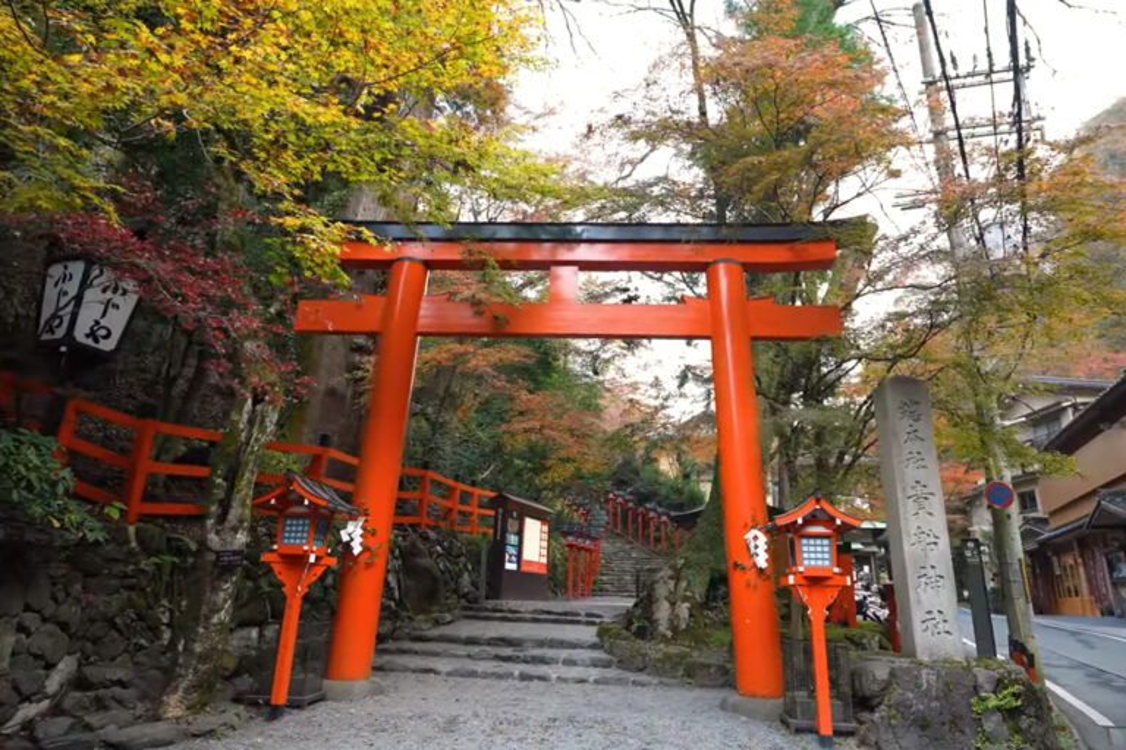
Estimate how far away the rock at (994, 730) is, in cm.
572.7
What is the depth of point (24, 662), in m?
4.930
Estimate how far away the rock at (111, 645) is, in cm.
566.6
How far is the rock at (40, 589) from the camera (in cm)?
516.0
